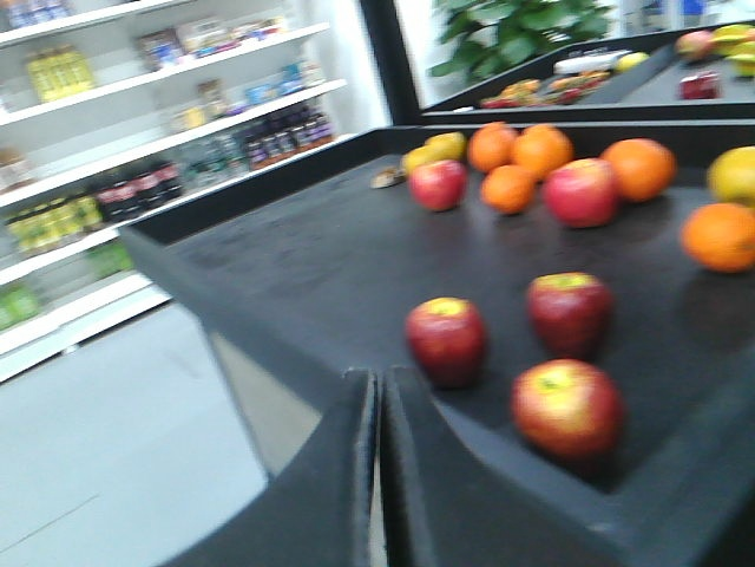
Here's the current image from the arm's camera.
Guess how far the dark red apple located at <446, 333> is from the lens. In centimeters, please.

About 53.4 cm.

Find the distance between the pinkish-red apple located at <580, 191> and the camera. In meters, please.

Depth: 0.785 m.

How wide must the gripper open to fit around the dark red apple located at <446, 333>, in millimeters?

Just about 72 mm.

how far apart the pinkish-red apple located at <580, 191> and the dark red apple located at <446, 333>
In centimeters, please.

roughly 36.5 cm

